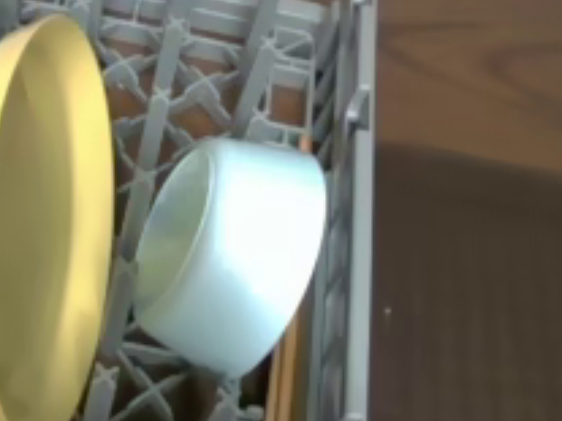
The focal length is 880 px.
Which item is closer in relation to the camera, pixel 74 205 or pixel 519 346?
pixel 74 205

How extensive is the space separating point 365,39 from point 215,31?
0.133 m

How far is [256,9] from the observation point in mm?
596

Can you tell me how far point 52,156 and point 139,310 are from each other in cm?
8.8

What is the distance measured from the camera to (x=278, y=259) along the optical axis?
0.378m

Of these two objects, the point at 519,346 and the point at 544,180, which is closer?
the point at 519,346

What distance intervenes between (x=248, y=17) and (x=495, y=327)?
0.255 m

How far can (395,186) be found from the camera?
1.899 ft

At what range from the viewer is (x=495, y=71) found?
26.27 inches

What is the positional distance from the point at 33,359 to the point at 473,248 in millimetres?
291

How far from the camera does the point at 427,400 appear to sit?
0.501 metres

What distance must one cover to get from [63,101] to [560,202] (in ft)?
1.140

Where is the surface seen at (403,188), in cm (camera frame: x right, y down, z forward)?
(7.6, -1.4, 58.0)

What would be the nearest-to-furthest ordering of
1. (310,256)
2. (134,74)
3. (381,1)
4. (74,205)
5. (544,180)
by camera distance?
(310,256)
(74,205)
(134,74)
(544,180)
(381,1)

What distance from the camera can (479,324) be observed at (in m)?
0.538

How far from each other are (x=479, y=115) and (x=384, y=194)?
113mm

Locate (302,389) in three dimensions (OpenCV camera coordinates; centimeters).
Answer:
(1.0, 9.0, 44.9)

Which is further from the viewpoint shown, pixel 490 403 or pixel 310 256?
pixel 490 403

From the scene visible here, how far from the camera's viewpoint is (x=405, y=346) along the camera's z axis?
1.693 feet

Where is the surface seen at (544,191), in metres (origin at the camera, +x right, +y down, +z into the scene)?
(0.171, -0.012, 0.608)

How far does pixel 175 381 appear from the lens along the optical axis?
45.4 cm

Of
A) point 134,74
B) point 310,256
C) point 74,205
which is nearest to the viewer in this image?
point 310,256

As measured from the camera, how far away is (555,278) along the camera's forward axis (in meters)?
0.571
